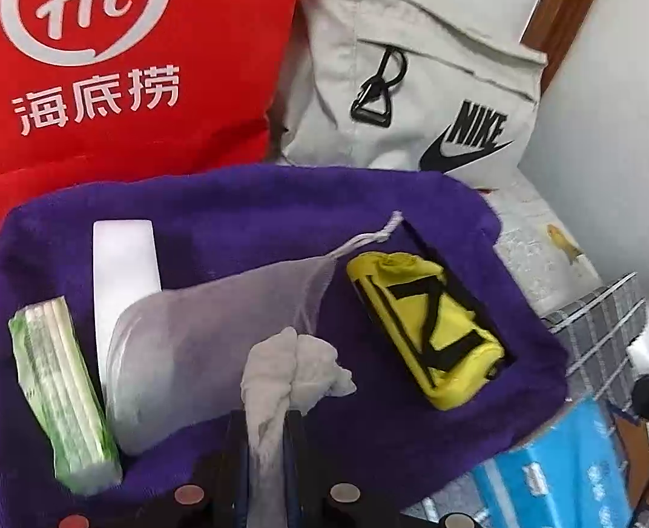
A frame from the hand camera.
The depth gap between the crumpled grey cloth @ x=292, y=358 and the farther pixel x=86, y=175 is 6.7 cm.
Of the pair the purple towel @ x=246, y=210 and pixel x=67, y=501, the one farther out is the purple towel @ x=246, y=210.
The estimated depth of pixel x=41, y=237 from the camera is 17.2 cm.
